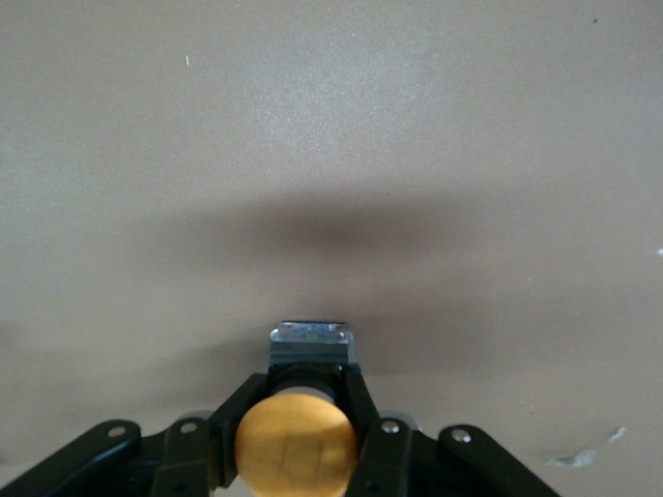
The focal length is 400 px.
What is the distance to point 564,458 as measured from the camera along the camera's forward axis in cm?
20.7

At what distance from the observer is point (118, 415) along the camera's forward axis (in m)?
0.208

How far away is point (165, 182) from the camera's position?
0.182m

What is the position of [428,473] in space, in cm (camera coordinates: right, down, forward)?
(2.5, 5.9, 10.5)

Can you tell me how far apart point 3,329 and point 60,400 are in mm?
45

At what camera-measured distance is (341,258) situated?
0.614 feet

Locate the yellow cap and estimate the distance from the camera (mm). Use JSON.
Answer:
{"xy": [297, 445], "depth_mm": 119}

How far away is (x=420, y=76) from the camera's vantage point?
0.557 feet

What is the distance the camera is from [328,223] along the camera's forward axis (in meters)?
0.184

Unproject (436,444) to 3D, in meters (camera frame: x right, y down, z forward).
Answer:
(0.028, 0.054, 0.110)

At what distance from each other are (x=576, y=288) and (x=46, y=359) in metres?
0.264

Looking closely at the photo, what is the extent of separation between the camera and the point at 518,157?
17.6 cm

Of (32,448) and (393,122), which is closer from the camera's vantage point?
(393,122)

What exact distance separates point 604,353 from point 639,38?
0.464ft

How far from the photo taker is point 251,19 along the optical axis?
0.167 metres

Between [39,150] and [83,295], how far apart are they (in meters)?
0.070

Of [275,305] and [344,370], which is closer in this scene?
[344,370]

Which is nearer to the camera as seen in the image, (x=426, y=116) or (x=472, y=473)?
(x=472, y=473)
